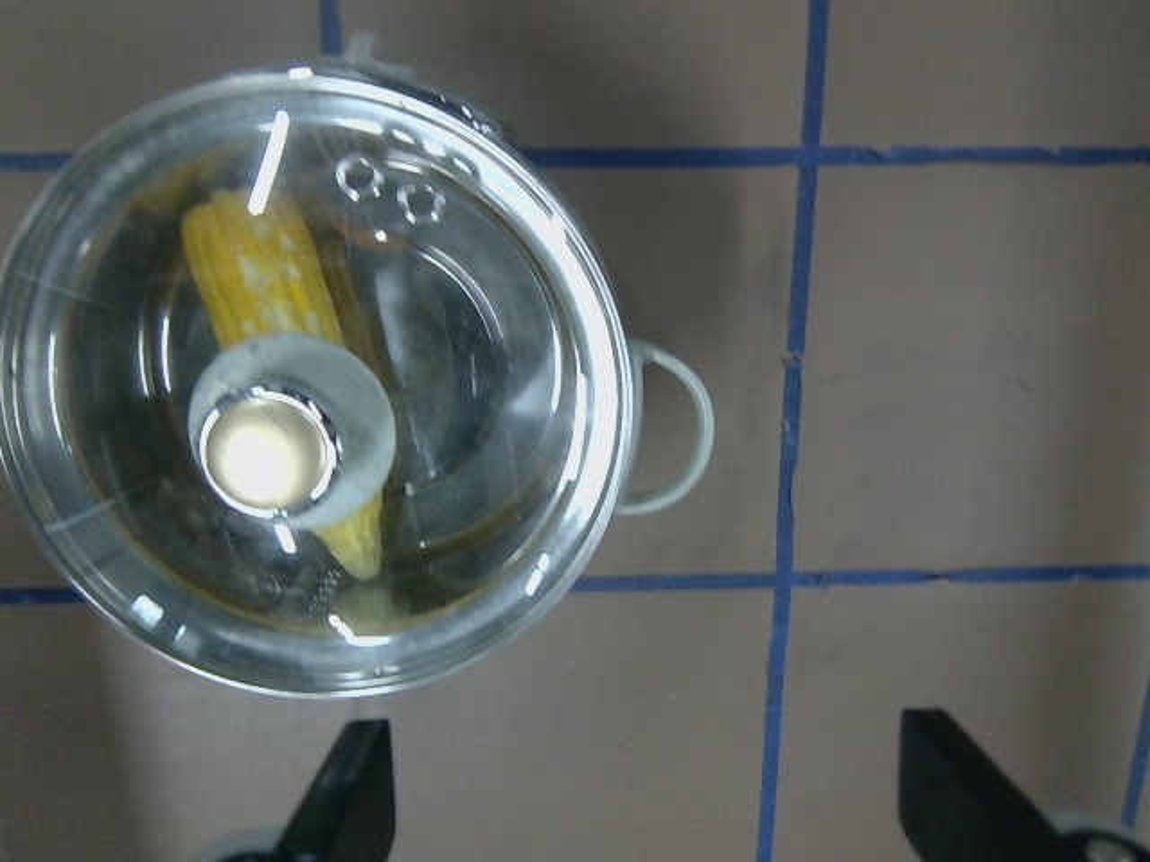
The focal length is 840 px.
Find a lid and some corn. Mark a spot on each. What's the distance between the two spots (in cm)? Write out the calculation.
Lid: pixel (317, 381), depth ~ 27.6 cm
Corn: pixel (254, 264), depth ~ 34.5 cm
Gap across the image ~ 7.1 cm
Depth gap = 34.5 - 27.6 = 6.9 cm
Total distance = sqrt(gap across the image**2 + depth gap**2) = sqrt(7.1**2 + 6.9**2) = 9.9 cm
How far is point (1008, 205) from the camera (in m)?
0.442
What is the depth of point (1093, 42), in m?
0.423
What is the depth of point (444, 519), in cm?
38.2
